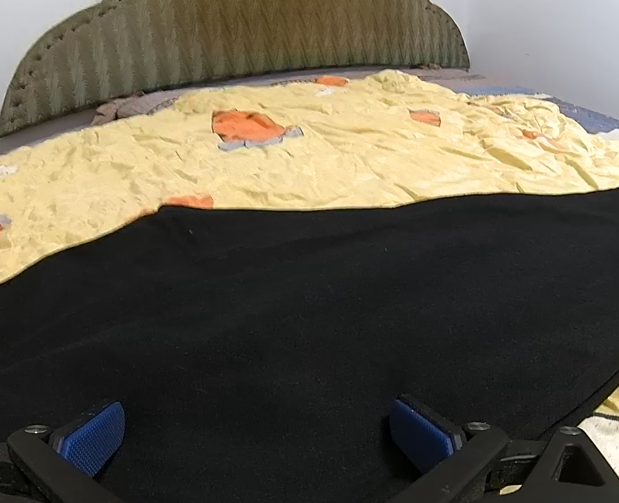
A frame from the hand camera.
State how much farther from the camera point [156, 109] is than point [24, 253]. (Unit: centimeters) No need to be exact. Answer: ~67 cm
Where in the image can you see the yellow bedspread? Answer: [319, 163]
